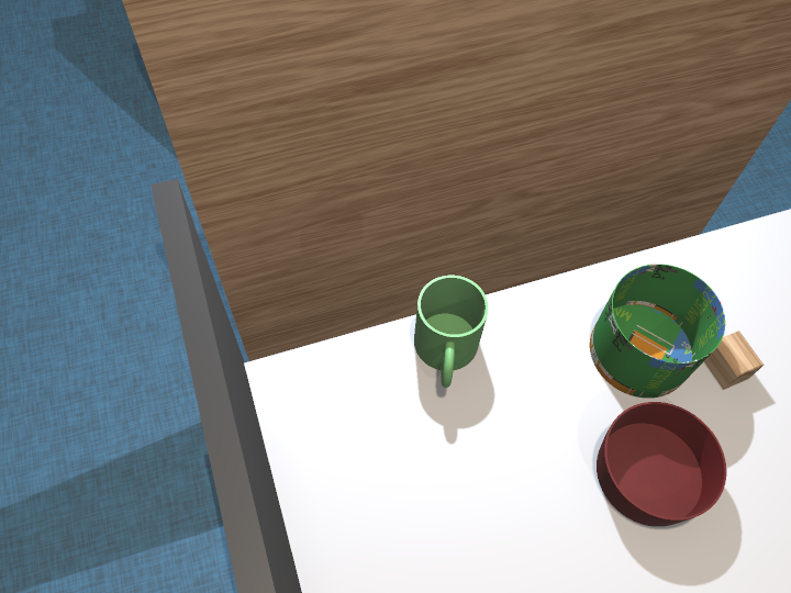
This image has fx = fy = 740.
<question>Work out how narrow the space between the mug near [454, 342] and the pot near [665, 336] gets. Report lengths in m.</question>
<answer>roughly 0.13 metres</answer>
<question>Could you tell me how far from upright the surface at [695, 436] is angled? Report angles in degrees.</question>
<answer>roughly 6°</answer>
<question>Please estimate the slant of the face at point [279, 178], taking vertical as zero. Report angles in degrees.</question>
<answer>roughly 0°</answer>
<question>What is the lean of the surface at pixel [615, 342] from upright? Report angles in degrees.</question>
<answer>roughly 0°</answer>
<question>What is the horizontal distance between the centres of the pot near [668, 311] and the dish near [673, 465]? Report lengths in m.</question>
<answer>roughly 0.14 metres</answer>
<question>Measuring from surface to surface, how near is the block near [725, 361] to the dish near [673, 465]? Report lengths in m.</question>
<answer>roughly 0.08 metres</answer>
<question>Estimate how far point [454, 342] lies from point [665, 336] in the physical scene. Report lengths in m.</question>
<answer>roughly 0.26 metres</answer>
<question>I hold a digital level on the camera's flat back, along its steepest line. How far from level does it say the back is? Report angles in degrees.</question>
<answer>roughly 30°</answer>
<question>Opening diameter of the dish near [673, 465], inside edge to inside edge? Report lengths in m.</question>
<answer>roughly 0.12 metres</answer>
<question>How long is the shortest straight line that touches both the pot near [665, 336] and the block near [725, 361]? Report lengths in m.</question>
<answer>roughly 0.01 metres</answer>
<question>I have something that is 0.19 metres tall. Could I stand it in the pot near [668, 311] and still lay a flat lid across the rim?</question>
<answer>no</answer>
